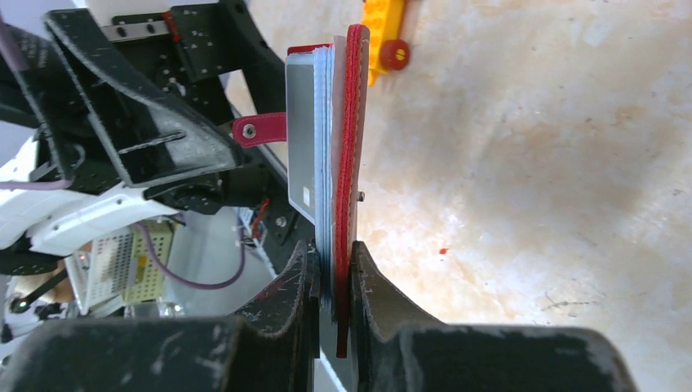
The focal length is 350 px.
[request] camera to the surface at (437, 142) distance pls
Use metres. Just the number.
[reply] 0.298
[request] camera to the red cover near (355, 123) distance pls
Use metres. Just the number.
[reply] 0.107
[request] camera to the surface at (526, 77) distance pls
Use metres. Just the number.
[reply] 0.245
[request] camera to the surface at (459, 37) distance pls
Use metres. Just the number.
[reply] 0.287
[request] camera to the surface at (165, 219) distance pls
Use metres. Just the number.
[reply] 0.817
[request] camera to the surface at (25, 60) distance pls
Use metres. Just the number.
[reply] 0.229
